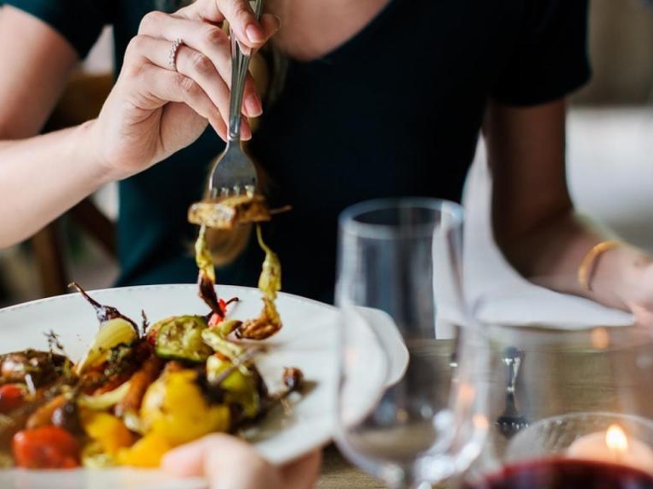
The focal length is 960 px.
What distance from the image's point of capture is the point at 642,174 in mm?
4230

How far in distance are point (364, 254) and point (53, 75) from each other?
0.86 m

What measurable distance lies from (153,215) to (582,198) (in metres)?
2.92

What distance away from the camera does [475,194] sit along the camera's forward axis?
349 cm

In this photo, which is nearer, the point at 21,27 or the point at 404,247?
the point at 404,247

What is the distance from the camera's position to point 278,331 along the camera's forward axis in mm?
764

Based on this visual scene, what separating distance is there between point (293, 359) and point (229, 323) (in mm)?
61

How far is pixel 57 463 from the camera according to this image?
0.59m

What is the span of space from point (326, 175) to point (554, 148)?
347 millimetres

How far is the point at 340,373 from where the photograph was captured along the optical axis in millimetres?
473

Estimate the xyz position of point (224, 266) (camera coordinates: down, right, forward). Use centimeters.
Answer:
(3, -13, 124)

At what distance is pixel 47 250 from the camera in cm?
156

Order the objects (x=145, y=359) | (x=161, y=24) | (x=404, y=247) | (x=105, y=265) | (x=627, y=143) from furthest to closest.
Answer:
(x=627, y=143), (x=105, y=265), (x=161, y=24), (x=145, y=359), (x=404, y=247)

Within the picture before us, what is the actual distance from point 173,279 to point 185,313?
460 mm

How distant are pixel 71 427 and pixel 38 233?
38.7 inches

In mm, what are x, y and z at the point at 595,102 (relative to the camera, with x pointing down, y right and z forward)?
(-782, 1477, 5258)

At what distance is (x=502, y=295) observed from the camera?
0.52 meters

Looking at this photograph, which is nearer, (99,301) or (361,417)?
(361,417)

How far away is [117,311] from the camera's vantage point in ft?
2.57

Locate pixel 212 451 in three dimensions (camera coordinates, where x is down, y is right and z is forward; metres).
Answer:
(0.12, -0.07, 0.55)

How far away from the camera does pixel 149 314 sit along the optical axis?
32.2 inches

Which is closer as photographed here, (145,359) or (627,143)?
(145,359)

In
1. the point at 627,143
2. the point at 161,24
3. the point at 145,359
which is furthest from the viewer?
the point at 627,143
